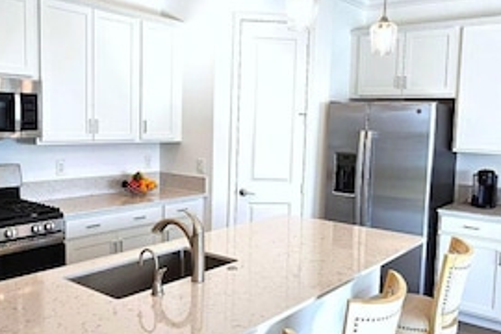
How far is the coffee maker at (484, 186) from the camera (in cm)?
407.0
